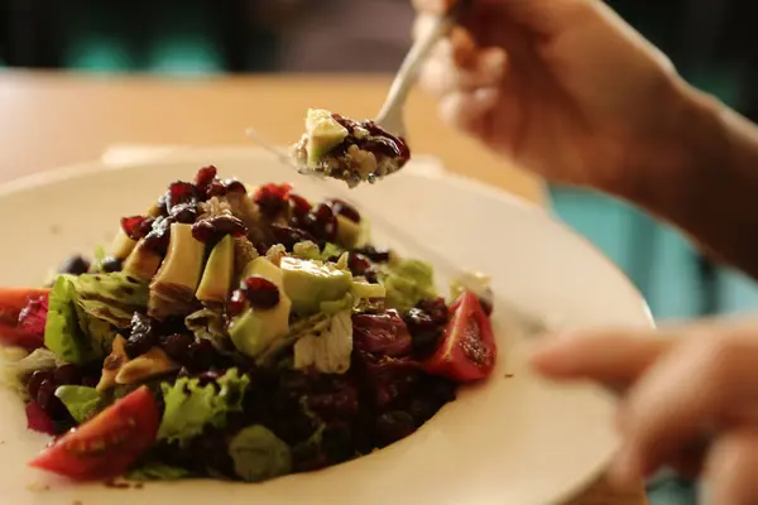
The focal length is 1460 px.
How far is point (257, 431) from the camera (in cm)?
46.6
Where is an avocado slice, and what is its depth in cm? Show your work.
Location: (259, 321)
Edge pixels: (252, 356), (273, 264)
Size in the image = √((273 - 252)² + (356 - 264)²) = 94 px
True size ≈ 3.1 cm
Distance from the camera = focal length · true size / size in the image = 1460 · 3.1 / 94 = 48.1 cm
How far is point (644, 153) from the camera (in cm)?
60.7
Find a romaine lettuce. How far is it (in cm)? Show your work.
Location: (90, 313)
Edge pixels: (47, 347), (137, 279)
Size in the image = √((137 - 47)² + (347 - 279)²) = 113 px
True size ≈ 3.9 cm
Distance from the camera = focal length · true size / size in the image = 1460 · 3.9 / 113 = 50.4 cm
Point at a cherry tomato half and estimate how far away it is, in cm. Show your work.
Location: (105, 441)
Edge pixels: (36, 467), (157, 410)
Size in the image = √((157 - 36)² + (467 - 410)²) = 134 px
True size ≈ 4.2 cm
Distance from the camera = focal length · true size / size in the image = 1460 · 4.2 / 134 = 45.8 cm
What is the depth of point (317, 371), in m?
0.480
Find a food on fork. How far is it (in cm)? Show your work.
Location: (348, 149)
Edge pixels: (294, 144), (409, 158)
Size in the image = √((409 - 294)² + (158 - 144)²) = 116 px
True size ≈ 4.0 cm
Distance from the camera = focal length · true size / size in the image = 1460 · 4.0 / 116 = 50.3 cm
